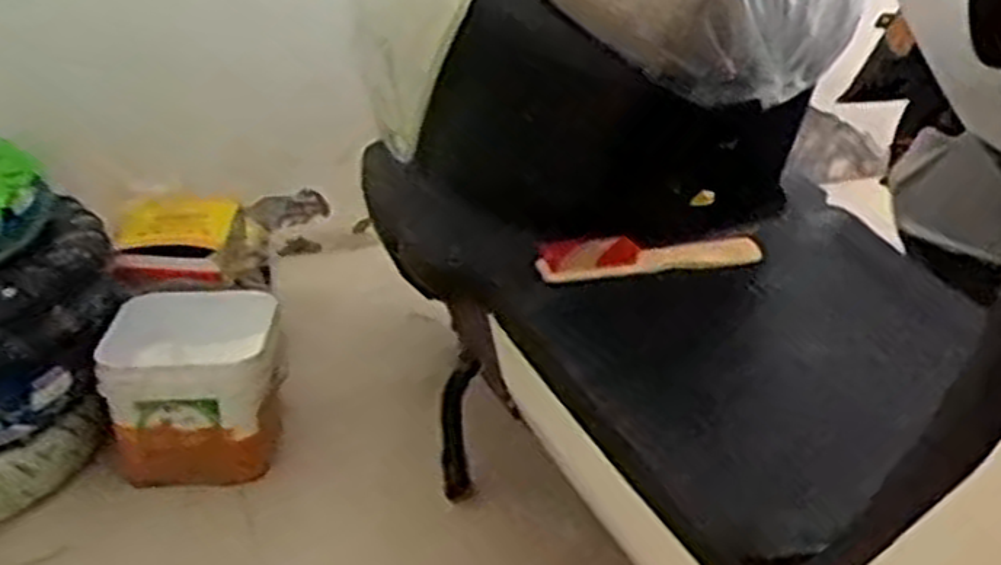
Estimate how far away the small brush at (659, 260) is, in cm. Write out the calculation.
Opposite edges: (535, 264), (759, 244)
Real size parallel to the image plane ~ 21.5 cm
Apparent size = sqrt((759 - 535)**2 + (264 - 244)**2) = 225 px
Focal length ~ 1070 px
Distance from the camera = focal length * real size / apparent size = 1070 * 21.5 / 225 = 102.2 cm
